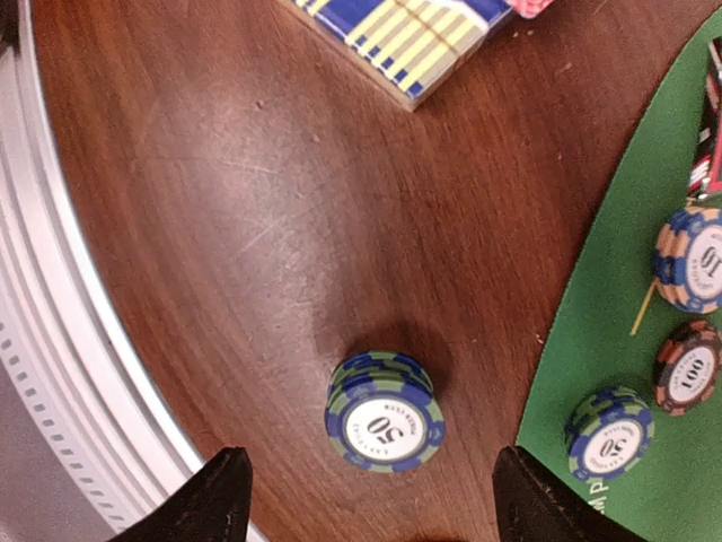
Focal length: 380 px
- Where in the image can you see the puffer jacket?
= Not in this picture.
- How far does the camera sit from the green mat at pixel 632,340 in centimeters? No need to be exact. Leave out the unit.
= 12
